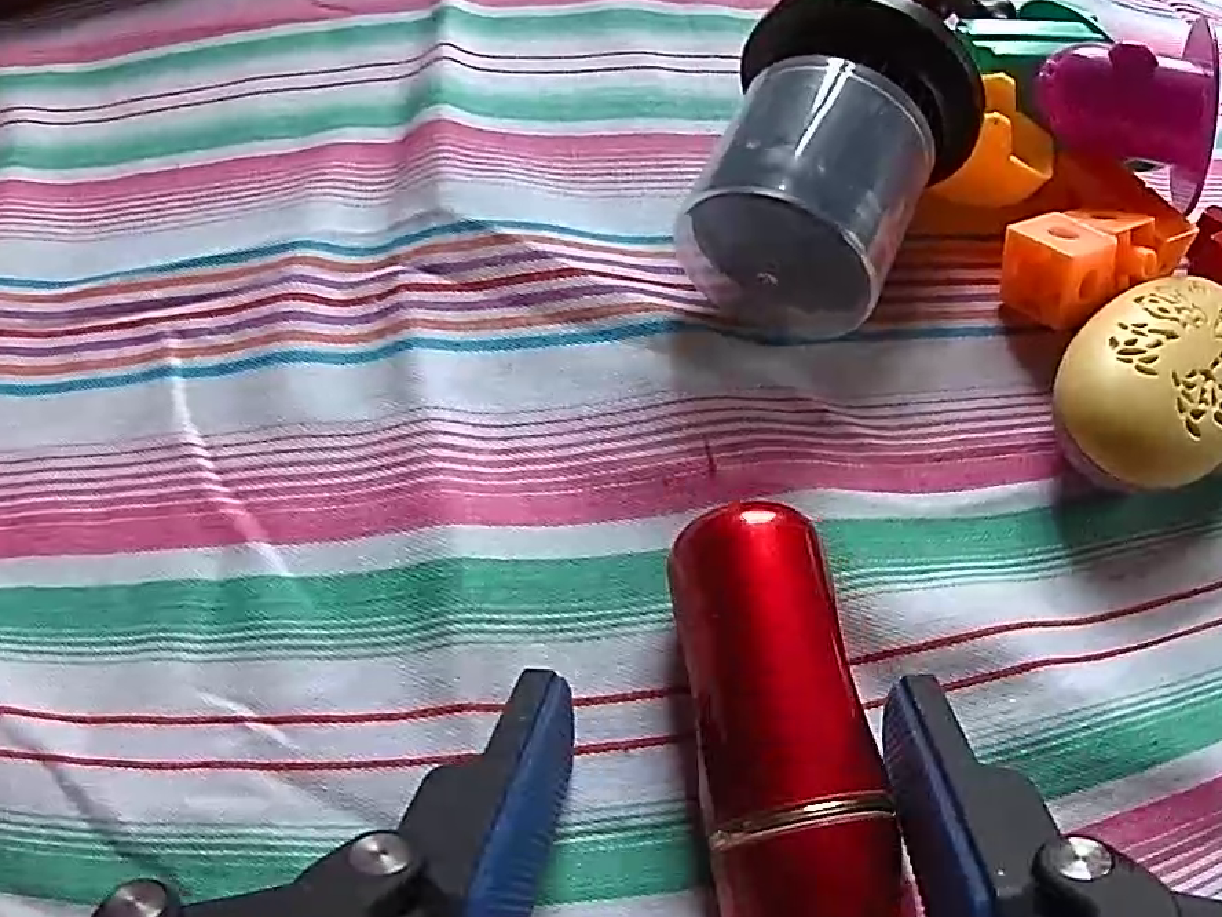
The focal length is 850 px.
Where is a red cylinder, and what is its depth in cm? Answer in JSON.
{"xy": [801, 822], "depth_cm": 10.1}
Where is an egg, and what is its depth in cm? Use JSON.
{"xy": [1160, 382], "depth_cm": 15.0}
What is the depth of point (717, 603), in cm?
12.1
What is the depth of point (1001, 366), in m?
0.182
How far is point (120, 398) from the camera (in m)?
0.141
